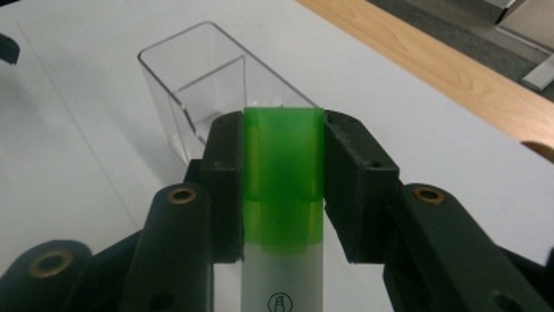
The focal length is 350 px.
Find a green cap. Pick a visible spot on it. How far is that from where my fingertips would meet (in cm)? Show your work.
Where the fingertips would meet: pixel (279, 140), depth: about 11.2 cm
Green cap: pixel (282, 129), depth: about 8.1 cm
Ahead = object depth - fingertip depth = 8.1 - 11.2 = -3.1 cm
Right of the fingertips: about -0.2 cm
Down from the fingertips: about -0.4 cm
Total distance = sqrt(ahead^2 + right^2 + down^2) = sqrt((-3.1)^2 + (-0.2)^2 + (-0.4)^2) = 3.1 cm
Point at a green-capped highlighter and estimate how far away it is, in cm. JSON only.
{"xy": [282, 271], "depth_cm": 7.8}
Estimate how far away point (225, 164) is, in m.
0.07
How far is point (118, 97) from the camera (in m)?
0.35
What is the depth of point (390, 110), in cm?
33.1
